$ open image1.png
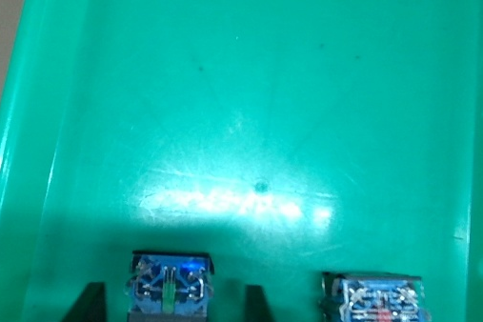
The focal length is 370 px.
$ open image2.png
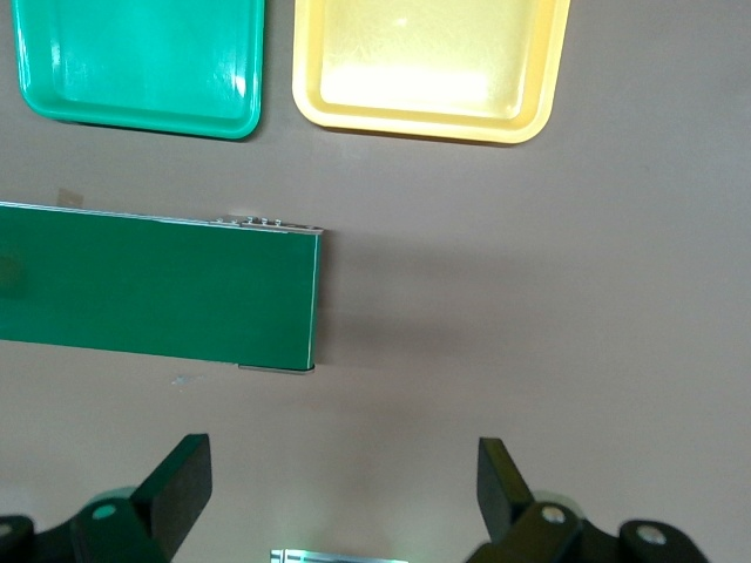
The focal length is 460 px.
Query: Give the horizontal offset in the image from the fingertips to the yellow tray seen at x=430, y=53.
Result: right 6.8 centimeters
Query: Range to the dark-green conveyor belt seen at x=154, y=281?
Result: 47.3 centimeters
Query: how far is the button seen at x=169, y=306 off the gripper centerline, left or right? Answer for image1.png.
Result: left 0.2 centimeters
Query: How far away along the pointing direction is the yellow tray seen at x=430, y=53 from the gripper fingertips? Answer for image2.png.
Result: 34.0 centimeters
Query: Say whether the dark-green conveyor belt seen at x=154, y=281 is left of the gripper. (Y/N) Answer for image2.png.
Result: Y
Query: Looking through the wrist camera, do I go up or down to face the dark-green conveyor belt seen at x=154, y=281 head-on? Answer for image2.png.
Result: up
